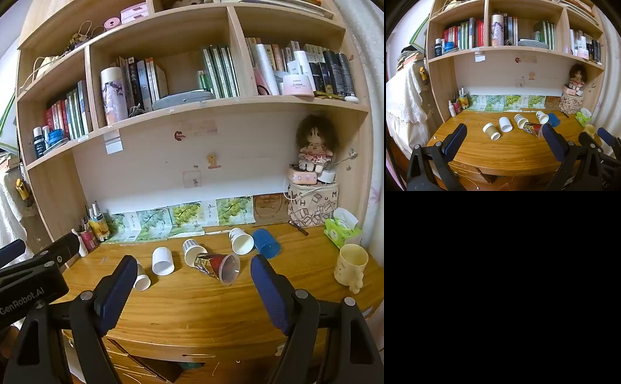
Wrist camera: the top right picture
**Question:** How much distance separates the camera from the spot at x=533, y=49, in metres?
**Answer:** approx. 0.324 metres

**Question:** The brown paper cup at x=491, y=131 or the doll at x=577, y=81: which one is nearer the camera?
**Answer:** the brown paper cup

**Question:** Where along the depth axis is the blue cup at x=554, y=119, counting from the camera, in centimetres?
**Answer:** approx. 50.4 centimetres

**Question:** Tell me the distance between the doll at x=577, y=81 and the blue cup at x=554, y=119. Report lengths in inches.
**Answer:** approx. 15.1 inches

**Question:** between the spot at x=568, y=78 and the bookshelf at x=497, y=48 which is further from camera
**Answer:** the spot at x=568, y=78

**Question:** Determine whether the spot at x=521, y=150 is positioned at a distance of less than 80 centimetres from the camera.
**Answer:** yes

